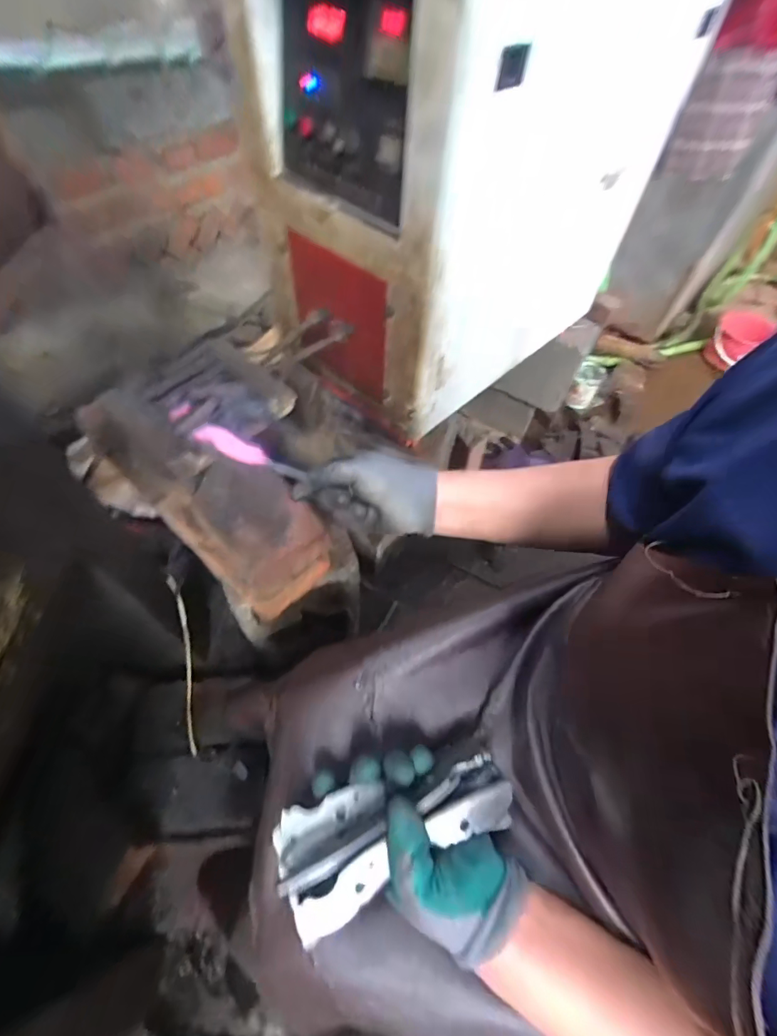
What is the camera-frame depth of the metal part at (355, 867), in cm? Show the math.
Opposite edges: (278, 892), (492, 759)
Real size across the view ≈ 18.9 cm
Size in the image = √((492 - 278)² + (892 - 759)²) = 252 px
Focal length ≈ 430 px
Depth = focal length × real size / size in the image = 430 × 18.9 / 252 = 32.2 cm
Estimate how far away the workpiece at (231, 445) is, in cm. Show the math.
Opposite edges: (198, 428), (269, 465)
Real size across the view ≈ 8.5 cm
Size in the image = √((269 - 198)² + (465 - 428)²) = 80 px
Depth = focal length × real size / size in the image = 430 × 8.5 / 80 = 45.7 cm
